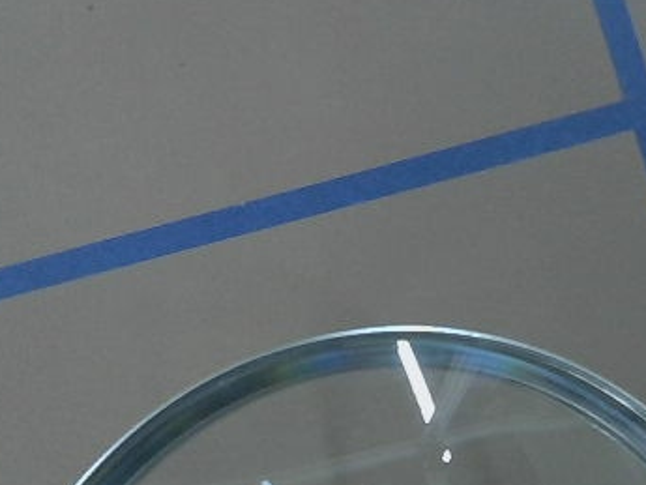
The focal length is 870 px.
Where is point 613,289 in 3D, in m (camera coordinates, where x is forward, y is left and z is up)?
(0.264, -0.090, -0.014)

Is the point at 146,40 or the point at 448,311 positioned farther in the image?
the point at 146,40

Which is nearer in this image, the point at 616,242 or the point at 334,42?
the point at 616,242

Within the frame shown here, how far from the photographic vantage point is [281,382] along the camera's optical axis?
21.2 centimetres

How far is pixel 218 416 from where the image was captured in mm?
208

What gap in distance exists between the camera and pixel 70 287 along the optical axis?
0.283 meters

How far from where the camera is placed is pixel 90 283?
283 mm

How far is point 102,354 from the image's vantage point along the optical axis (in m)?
0.278

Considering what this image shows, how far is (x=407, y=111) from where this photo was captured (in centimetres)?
28.2

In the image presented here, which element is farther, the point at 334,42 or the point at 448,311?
the point at 334,42

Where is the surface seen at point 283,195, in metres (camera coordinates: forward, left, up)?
(0.281, 0.012, 0.015)

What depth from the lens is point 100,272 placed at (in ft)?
0.928

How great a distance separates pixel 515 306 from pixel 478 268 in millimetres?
17

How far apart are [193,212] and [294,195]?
0.033 m

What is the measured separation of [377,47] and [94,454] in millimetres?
157

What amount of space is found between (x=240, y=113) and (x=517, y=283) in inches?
4.11

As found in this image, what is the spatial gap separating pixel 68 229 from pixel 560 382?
0.166 m

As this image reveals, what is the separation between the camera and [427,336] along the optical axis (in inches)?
8.49

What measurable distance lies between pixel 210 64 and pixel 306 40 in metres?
0.032

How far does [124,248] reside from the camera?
0.931ft

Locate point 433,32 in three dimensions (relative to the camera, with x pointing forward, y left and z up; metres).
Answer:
(0.287, -0.036, 0.068)
